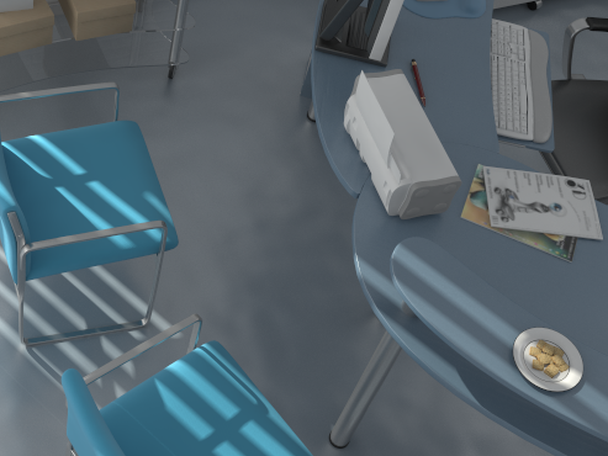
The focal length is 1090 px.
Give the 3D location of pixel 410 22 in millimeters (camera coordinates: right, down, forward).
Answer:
(314, -613, 3290)

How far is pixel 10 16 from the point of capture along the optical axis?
342 centimetres

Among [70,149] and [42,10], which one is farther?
[42,10]

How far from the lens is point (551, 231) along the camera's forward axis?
292 cm

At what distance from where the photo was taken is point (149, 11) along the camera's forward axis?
3751 millimetres

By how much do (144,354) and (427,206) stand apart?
3.39ft

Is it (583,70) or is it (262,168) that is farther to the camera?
(583,70)

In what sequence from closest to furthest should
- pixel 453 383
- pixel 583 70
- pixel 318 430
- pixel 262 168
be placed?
pixel 453 383
pixel 318 430
pixel 262 168
pixel 583 70

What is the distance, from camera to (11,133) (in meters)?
3.69

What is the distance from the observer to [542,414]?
8.52 ft

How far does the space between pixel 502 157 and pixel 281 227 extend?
919 millimetres

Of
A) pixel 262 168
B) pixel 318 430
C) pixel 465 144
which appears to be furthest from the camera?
pixel 262 168

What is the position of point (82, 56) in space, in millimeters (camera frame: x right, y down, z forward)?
(-784, -609, 3801)

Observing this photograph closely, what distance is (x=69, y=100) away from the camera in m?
3.83

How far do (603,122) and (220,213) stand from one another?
50.9 inches

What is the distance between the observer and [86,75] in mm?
3910

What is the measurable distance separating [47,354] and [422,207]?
123 centimetres

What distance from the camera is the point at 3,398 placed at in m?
3.13

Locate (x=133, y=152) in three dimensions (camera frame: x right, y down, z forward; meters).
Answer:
(-0.51, -0.23, 3.24)

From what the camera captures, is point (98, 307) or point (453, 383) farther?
point (98, 307)

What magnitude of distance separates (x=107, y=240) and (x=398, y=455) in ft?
3.54

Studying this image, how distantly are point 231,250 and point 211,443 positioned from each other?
3.15 ft

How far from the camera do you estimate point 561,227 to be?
2.93m
